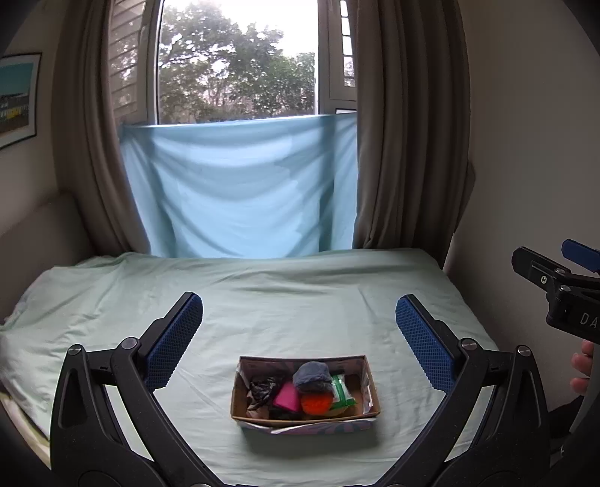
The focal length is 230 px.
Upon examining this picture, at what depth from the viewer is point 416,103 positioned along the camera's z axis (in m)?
0.770

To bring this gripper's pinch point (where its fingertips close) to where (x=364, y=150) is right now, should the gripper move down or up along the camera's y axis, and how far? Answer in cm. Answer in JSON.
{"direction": "up", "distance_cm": 35.0}

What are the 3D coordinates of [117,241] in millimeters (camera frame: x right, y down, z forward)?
(-984, 58, 956)

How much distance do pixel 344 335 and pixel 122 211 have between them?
113.9 cm

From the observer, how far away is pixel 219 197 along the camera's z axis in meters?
1.084

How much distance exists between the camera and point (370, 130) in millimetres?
793

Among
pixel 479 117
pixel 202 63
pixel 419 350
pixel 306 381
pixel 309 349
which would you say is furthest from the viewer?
pixel 202 63

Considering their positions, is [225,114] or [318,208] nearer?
[225,114]

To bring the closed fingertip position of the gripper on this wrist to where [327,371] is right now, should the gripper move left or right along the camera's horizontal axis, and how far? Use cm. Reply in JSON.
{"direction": "right", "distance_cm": 6.1}

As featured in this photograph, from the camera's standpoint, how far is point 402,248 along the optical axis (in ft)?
3.265

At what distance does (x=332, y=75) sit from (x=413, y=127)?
440mm

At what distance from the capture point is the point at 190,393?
442 mm

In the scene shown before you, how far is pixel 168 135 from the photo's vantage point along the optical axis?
93.2 cm

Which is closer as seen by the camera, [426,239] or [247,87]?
[247,87]

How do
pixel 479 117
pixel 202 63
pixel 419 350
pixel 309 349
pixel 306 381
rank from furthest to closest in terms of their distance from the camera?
pixel 202 63 → pixel 479 117 → pixel 309 349 → pixel 306 381 → pixel 419 350

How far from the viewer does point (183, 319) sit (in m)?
0.093

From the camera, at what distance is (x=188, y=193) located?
106.6 centimetres

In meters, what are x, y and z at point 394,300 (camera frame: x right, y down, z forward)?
(0.338, 0.253, 0.755)

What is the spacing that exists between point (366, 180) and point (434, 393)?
0.791 metres

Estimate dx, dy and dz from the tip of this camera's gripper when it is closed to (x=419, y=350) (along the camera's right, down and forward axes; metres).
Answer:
(0.056, 0.021, -0.044)

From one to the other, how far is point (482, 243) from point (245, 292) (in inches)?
39.52

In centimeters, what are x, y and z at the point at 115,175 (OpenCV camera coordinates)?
(-89.7, -26.8, 83.2)

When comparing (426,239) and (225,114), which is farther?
(426,239)

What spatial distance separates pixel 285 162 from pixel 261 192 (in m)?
0.183

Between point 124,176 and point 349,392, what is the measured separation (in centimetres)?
126.9

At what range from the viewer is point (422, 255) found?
37.01 inches

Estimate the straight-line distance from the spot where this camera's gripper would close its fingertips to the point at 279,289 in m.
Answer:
0.718
